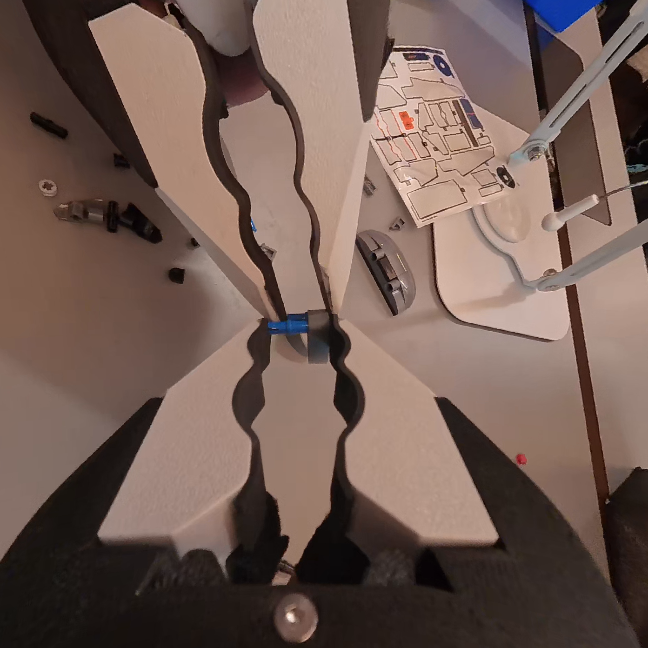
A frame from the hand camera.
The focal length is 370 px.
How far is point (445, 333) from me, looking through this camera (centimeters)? 30.2 cm
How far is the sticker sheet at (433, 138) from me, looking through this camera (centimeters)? 35.1 cm
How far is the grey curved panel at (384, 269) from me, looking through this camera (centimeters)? 27.2 cm
